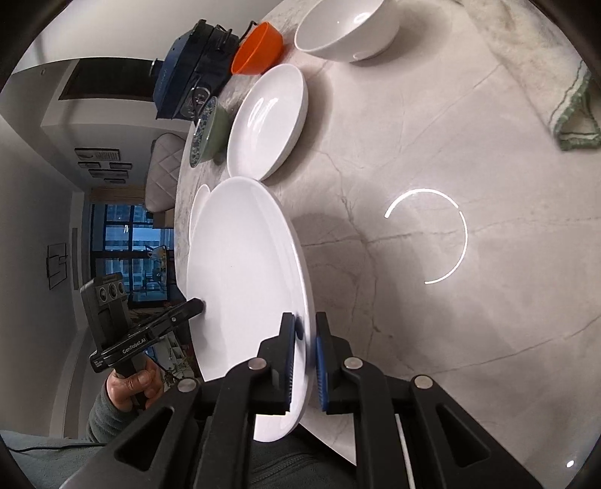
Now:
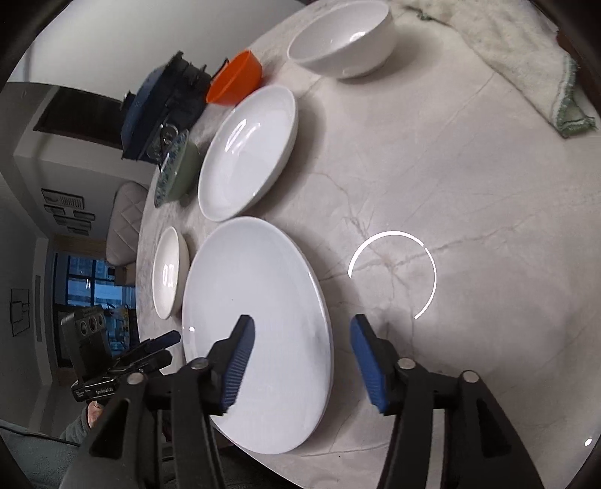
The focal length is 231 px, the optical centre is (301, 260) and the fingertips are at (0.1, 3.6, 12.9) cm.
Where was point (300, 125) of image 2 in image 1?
[311, 104]
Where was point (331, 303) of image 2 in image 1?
[320, 264]
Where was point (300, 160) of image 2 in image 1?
[310, 137]
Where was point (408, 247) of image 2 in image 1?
[380, 229]
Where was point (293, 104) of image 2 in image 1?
[301, 85]
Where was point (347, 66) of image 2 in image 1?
[350, 52]
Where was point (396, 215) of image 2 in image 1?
[375, 200]
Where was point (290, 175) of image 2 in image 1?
[302, 149]
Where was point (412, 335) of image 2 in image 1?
[374, 301]
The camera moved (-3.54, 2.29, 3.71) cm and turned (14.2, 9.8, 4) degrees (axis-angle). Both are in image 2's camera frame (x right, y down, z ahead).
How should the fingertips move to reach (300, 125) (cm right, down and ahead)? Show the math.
Match in image 1: (311, 104)
Lens distortion: too large to triangulate
Depth ~ 20.2 cm
Right of the camera ~ -0.1 cm
Down from the camera ~ -13.5 cm
From the fingertips = (right, down, depth) - fingertips = (-0.1, -13.5, 20.2) - (0.1, 3.6, 12.9) = (-0.2, -17.1, 7.3) cm
Would closing now pinch that exact spot? no
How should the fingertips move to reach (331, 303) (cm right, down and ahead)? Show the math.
Match in image 1: (320, 264)
Lens distortion: small
With the camera's turn undone = (320, 264) rotated by (-14.2, -9.8, -4) degrees = (282, 323)
Parallax in x = 282 - 331 = -49 px
Pixels from centre = 282 - 301 = -19 px
Depth = (focal length * move right - pixels from centre * move ahead) / parallax = (231 * (-3.54) - (-19) * 3.71) / (-49) = (-817.74 - (-70.49)) / (-49) = -747.25 / (-49) = 15.2 cm
Right of the camera = (x - centre x) * depth / focal length = (331 - 301) * 15.2 / 231 = 2.0 cm
Down from the camera = (y - centre y) * depth / focal length = (303 - 260) * 15.2 / 231 = 2.8 cm
From the fingertips = (right, down, depth) - fingertips = (2.0, 2.8, 15.2) - (0.1, 3.6, 12.9) = (1.9, -0.8, 2.3) cm
Would closing now pinch that exact spot? no
